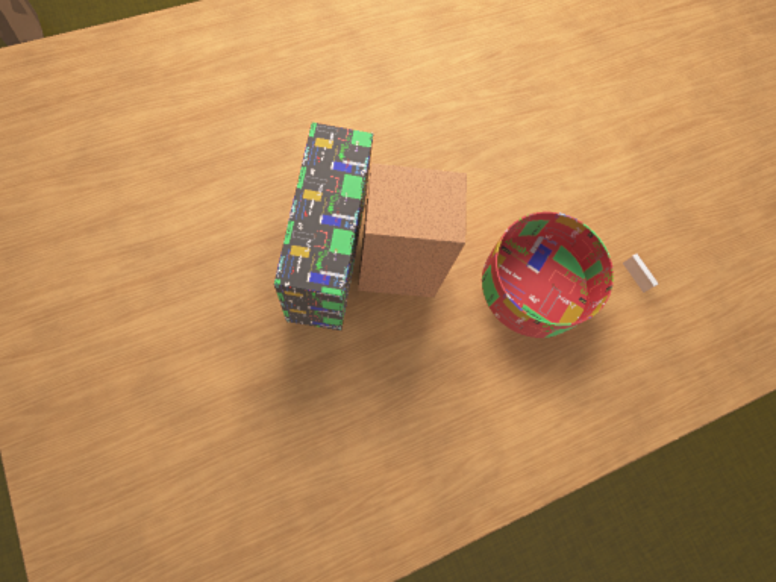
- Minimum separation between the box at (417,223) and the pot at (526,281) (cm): 6.4
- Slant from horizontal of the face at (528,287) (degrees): 0
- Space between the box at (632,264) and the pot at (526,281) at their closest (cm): 6.3
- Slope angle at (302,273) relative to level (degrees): 0
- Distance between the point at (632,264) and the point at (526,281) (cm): 15.5
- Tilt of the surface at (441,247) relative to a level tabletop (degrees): 88
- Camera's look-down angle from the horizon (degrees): 71
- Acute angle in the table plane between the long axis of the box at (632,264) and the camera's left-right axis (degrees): 61
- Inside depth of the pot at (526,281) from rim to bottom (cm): 6.9
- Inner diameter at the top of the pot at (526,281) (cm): 15.1
